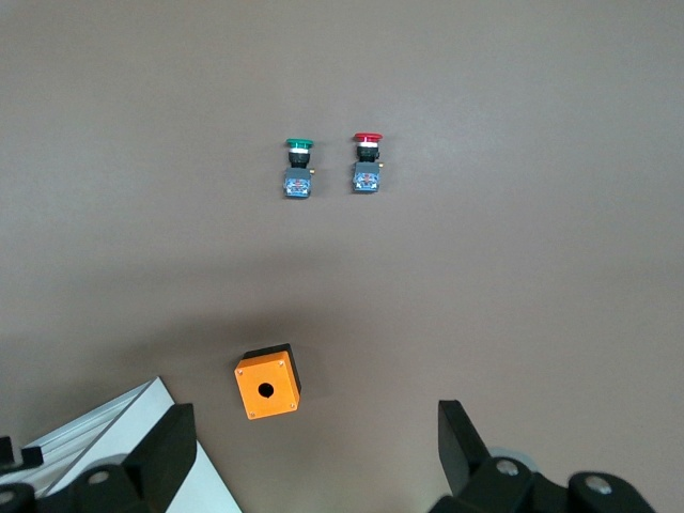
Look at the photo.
How far from the camera would you say pixel 52,300 is? I'd say 24.4 inches.
How far from the camera would you say pixel 185,252 is? I'd say 23.9 inches.
How far from the camera would you say pixel 22,495 is? I'd say 3.8 inches.
How far from the camera would you say pixel 184,149 is? I'd say 22.9 inches.
How far from the camera would you say pixel 113,46 is? I'd say 22.0 inches.
How far from the camera would you say pixel 173,397 is? I'd say 25.4 inches.
Please tell me the depth of pixel 104,125 as seen from the camera. About 22.7 inches from the camera.
Please compute the straight-line distance between pixel 52,300 and pixel 173,397. Straight line: 9.2 inches.
